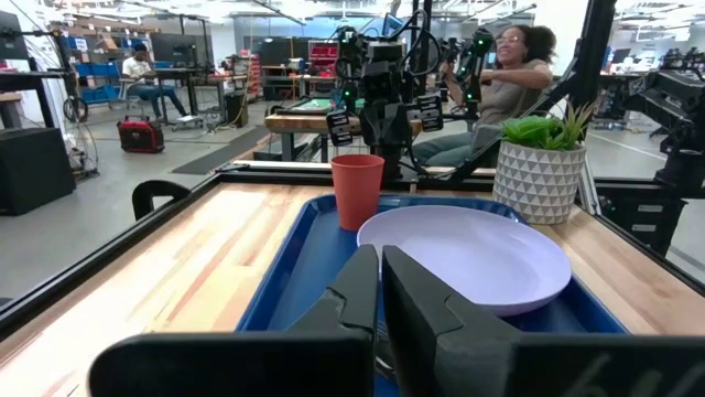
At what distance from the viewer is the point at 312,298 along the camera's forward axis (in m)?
0.40

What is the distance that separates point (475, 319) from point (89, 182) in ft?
13.64

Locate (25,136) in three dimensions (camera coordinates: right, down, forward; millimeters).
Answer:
(-2490, -494, 2673)

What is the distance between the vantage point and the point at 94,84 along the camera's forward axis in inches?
188.64

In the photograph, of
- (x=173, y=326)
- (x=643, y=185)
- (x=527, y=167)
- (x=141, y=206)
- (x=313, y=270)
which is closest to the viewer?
(x=173, y=326)

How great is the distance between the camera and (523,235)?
1.572 feet

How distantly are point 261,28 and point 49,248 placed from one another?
397.0 cm

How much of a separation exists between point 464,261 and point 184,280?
347 mm

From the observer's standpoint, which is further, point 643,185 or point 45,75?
point 45,75

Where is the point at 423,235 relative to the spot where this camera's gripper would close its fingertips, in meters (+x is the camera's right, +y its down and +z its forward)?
(0.092, 0.031, 0.420)

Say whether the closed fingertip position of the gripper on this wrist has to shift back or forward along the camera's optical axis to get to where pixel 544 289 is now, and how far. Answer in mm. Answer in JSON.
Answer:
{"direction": "forward", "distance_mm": 269}

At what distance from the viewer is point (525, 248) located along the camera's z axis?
0.47 meters

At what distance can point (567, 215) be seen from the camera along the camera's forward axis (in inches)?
23.23

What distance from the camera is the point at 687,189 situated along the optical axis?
0.69 metres

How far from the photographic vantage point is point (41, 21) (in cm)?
369.1

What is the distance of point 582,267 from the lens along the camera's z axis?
1.514ft

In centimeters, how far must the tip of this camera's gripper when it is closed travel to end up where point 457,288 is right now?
32.8

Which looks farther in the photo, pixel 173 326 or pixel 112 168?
pixel 112 168

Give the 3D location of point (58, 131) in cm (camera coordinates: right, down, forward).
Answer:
(-247.6, -58.3, 295.2)

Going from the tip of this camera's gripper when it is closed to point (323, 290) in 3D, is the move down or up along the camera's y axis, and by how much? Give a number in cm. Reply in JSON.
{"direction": "down", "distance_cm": 8.3}

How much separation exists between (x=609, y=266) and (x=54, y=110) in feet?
15.38

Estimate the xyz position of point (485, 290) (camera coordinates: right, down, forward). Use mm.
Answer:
(148, 101, 404)

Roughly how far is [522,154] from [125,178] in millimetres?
3860

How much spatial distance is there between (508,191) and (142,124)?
15.144 ft

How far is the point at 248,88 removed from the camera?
5309mm

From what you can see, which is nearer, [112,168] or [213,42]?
[112,168]

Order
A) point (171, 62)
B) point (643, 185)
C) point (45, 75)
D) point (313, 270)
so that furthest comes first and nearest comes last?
point (171, 62) → point (45, 75) → point (643, 185) → point (313, 270)
